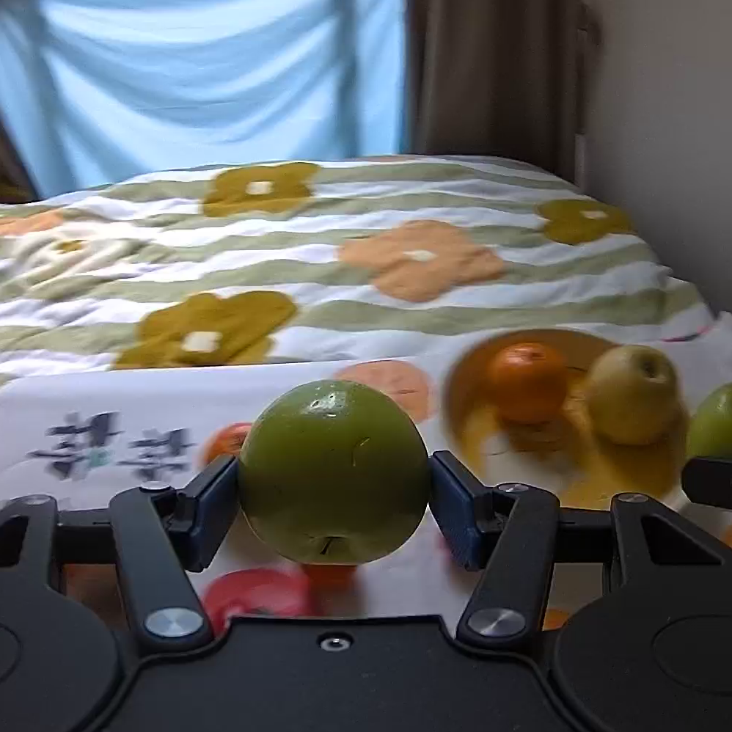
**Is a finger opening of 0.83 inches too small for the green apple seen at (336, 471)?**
Yes.

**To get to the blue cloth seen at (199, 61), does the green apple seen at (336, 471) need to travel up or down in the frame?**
Up.

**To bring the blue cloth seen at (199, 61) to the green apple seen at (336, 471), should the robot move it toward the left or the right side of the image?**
Right.

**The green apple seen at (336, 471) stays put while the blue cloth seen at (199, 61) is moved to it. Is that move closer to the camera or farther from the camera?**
Closer.

